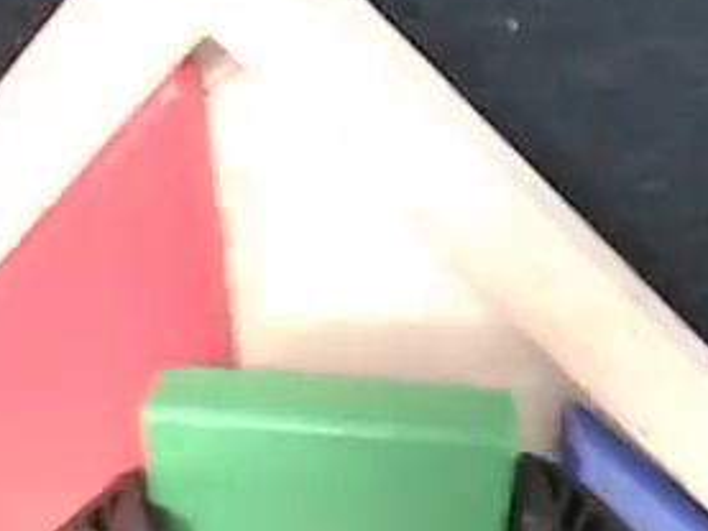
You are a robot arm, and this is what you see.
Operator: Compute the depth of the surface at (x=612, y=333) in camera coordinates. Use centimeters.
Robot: 11.9 cm
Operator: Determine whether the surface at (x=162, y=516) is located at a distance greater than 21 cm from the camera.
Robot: No
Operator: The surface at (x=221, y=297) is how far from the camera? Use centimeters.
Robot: 12.0 cm
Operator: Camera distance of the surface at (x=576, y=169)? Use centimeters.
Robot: 11.3 cm
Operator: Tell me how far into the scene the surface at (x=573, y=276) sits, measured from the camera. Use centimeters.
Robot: 11.6 cm
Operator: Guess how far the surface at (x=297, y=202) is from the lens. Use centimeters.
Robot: 11.6 cm
